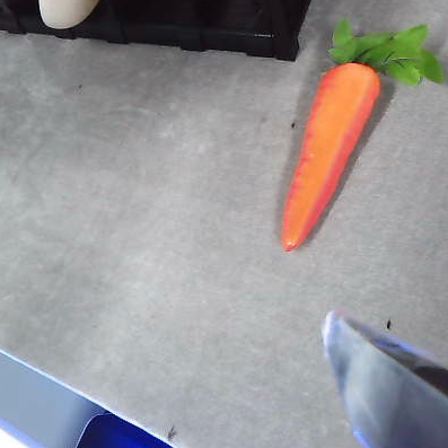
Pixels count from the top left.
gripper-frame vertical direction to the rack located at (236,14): up
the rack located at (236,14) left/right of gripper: right
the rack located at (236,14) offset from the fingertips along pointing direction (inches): 14.6
